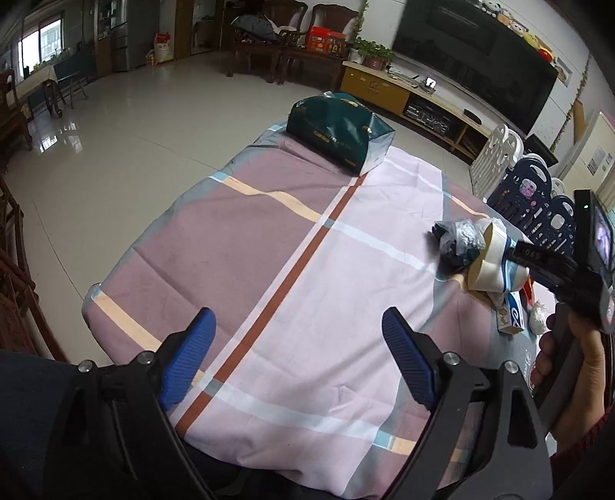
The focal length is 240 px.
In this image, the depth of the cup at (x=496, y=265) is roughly twenty-one centimetres.
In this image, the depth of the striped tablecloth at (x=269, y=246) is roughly twenty-four centimetres.
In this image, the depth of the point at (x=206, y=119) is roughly one hundred thirty-seven centimetres.
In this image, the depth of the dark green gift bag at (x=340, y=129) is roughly thirty-two centimetres.
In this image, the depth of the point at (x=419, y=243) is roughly twenty-eight centimetres.
